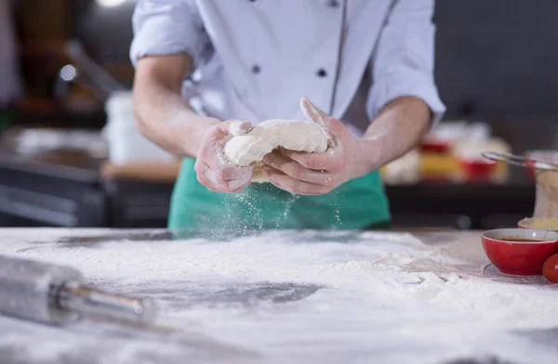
(1) The white container at (128, 134) and the spot at (555, 283): which of them is farther from the lens?
A) the white container at (128, 134)
B) the spot at (555, 283)
Solution: A
(2) Guess how far the spot at (68, 283) is from the lens.
A) 2 ft
B) 4 ft
Solution: B
(3) is the camera less than 10 ft away from the dough on table
A) No
B) Yes
Solution: B
(4) Is the green apron less than 9.8 ft from the camera?
A) No
B) Yes
Solution: B
